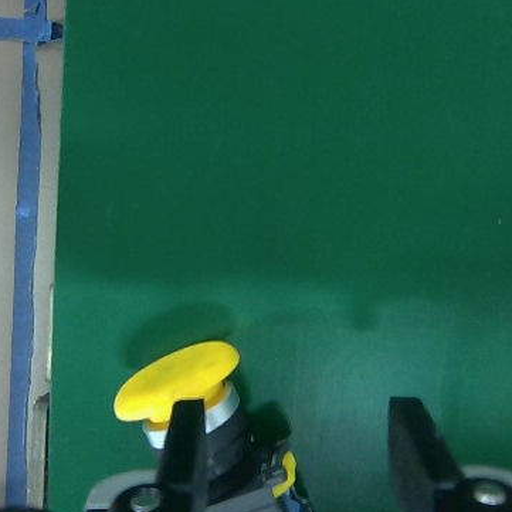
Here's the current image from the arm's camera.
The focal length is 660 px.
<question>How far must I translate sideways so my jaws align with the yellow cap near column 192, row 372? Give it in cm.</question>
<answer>left by 2.9 cm</answer>
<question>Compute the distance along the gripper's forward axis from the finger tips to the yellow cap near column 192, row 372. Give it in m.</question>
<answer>0.039 m</answer>
